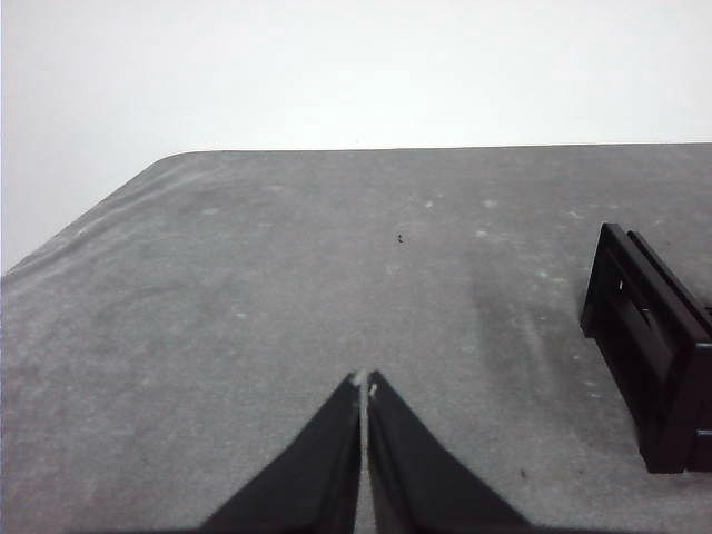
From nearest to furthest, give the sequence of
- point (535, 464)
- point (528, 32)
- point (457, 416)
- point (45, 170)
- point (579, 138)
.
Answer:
point (535, 464), point (457, 416), point (528, 32), point (579, 138), point (45, 170)

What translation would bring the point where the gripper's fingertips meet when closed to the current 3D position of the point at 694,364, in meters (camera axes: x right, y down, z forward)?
(0.139, 0.012, 0.092)

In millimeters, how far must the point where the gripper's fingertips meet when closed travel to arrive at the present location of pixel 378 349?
215

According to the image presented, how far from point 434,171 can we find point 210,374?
407 millimetres

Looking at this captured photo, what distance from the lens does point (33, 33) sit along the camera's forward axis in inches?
26.62

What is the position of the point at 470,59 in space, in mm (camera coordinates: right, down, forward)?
(136, -268, 654)

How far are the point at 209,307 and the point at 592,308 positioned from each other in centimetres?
27.5

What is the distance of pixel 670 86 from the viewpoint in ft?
2.147

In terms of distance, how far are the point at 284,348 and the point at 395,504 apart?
0.880 feet

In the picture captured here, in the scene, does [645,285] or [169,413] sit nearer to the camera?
[645,285]

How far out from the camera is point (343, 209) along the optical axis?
54.0cm

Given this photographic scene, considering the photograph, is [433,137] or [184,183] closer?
[184,183]

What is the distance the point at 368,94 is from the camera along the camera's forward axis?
682mm

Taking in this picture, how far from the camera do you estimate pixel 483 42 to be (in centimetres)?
64.5

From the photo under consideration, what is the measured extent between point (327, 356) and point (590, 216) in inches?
12.49

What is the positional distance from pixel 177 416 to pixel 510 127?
1.878 feet

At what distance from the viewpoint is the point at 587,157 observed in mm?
654

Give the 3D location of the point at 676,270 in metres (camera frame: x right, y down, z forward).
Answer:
(0.250, 0.003, 0.407)

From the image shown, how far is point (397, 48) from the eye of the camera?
2.147 feet

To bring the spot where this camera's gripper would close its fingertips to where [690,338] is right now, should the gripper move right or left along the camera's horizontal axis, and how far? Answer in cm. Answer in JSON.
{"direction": "right", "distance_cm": 13.7}

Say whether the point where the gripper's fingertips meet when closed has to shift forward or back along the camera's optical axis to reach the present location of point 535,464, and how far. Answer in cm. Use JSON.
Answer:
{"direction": "forward", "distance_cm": 13.1}

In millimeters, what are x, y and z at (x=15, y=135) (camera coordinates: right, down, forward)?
(-510, -194, 740)

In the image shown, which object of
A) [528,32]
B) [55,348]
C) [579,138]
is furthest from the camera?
[579,138]

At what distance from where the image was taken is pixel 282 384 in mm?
312

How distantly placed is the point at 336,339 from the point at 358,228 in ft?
0.580

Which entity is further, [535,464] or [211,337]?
[211,337]

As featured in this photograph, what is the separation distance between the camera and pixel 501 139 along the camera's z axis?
69.7 cm
